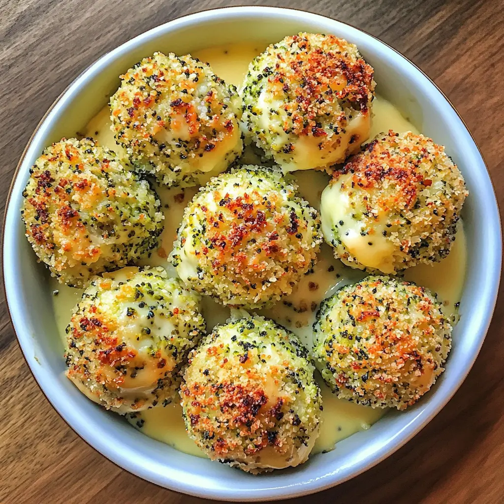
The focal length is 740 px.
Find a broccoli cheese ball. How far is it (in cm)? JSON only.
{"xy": [251, 396], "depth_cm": 27.6}
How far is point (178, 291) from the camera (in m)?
0.30
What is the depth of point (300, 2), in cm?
32.7
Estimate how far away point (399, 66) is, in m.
0.30
